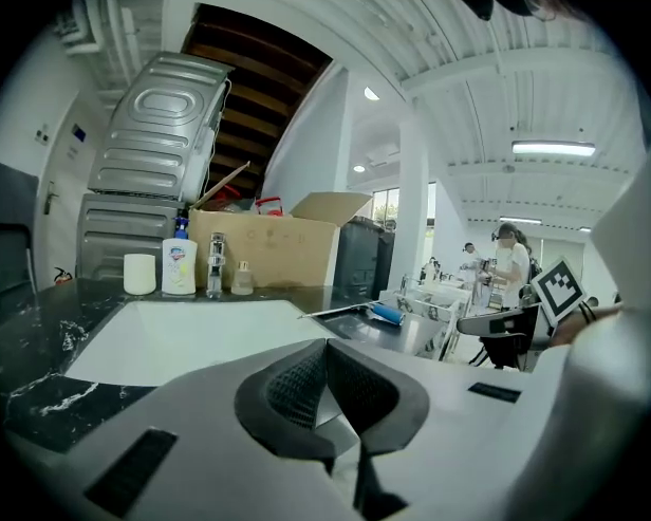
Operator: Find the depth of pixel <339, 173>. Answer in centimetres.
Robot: 102
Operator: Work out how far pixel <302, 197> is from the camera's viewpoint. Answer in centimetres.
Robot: 132
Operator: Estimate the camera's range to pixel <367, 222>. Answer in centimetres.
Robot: 134
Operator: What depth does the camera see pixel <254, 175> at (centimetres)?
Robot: 203
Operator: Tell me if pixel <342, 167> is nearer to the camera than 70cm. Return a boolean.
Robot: false
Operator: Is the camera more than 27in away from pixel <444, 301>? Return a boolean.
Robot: true
